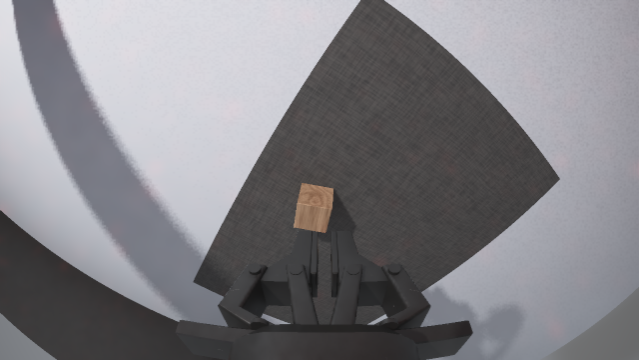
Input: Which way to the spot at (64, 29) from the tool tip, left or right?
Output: Left.
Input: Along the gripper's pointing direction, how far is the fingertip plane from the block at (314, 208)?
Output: About 10.1 cm.
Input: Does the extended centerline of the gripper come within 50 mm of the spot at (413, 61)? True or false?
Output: False.
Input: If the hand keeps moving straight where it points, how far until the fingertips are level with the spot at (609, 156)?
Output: About 10.4 cm.
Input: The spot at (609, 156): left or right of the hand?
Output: Right.
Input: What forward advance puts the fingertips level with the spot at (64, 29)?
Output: About 14.0 cm.
